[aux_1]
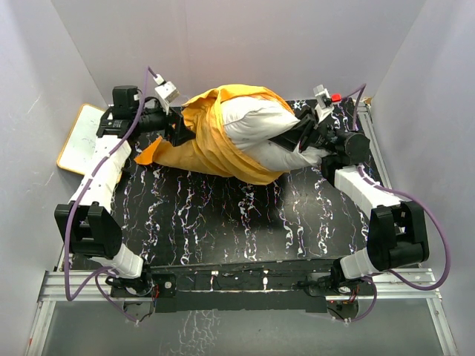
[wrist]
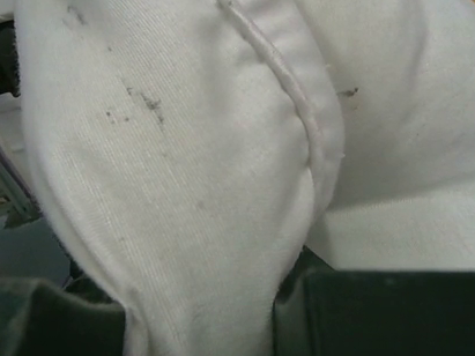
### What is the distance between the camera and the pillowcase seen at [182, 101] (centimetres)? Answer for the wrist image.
8.4

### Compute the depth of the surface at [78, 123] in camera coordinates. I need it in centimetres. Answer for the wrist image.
8.4

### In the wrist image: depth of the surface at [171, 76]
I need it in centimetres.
8.4

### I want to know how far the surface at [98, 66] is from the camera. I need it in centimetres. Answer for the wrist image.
8.6

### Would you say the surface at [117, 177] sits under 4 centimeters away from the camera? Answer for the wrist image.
No.

